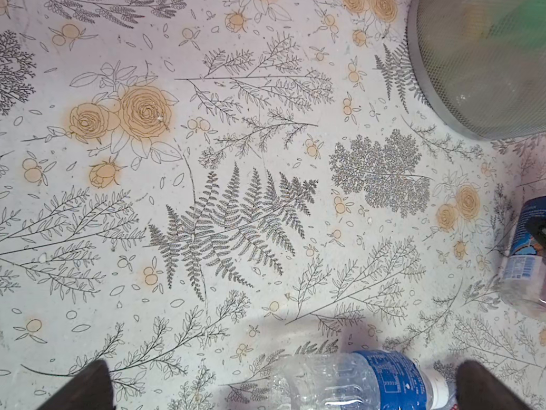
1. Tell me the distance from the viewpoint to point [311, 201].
13.2 in
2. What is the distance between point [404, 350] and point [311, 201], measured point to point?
6.7 in
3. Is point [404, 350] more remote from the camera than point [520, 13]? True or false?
true
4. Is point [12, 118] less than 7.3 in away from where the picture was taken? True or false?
false
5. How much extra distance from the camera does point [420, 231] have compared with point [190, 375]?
3.4 in
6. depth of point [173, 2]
11.8 in
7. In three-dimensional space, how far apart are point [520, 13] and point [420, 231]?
8.3 in
